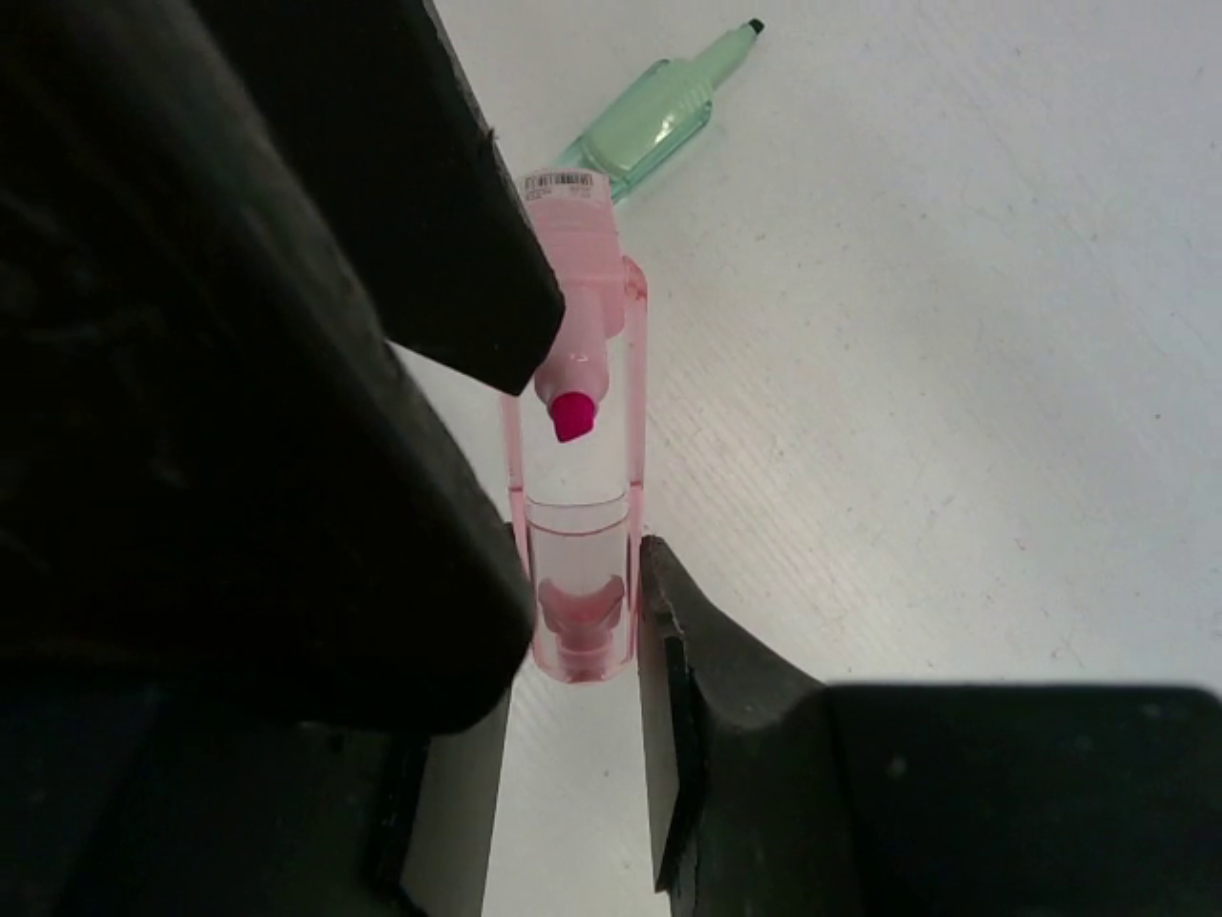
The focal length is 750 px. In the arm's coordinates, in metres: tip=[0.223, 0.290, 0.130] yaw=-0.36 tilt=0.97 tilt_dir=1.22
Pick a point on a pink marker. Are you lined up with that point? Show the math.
Pink marker: at (575, 430)
Spot straight below the gripper: (580, 553)
Error right in the image ≈ 0.001 m
Error up in the image ≈ 0.020 m
Image right, in the arm's axes = (cos(yaw), sin(yaw)) = (cos(-0.36), sin(-0.36)) = (0.936, -0.352)
Image up, in the arm's axes = (-sin(yaw), cos(yaw)) = (0.352, 0.936)
Move = error right × image right + error up × image up = 0.001 × (0.936, -0.352) + 0.020 × (0.352, 0.936) = (0.008, 0.018) m
Target = tip + move = (0.223, 0.290) + (0.008, 0.018) = (0.231, 0.308) m
Length of the move = √(0.008² + 0.018²) = 0.01970 m
Lined up (within 0.02 m)? 0.01970 < 0.02, so yes
